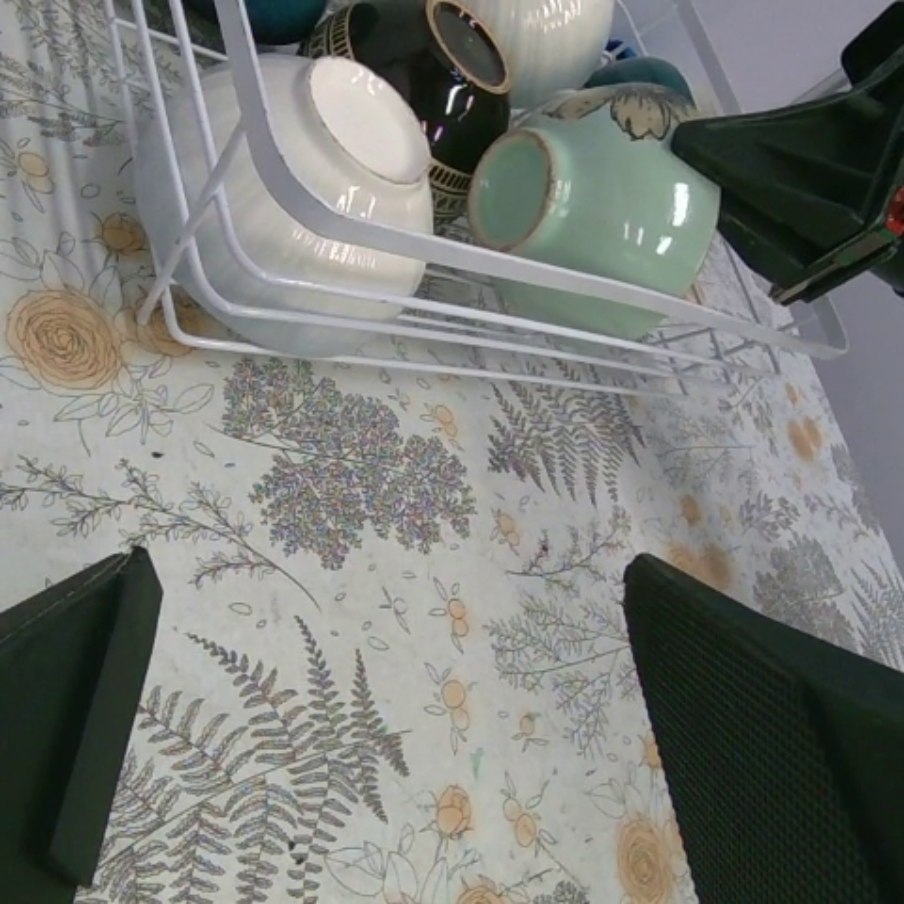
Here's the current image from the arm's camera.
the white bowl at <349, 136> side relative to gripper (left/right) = left
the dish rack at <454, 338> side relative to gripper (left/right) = right
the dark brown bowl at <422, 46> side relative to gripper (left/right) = right
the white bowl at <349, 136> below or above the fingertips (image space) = above
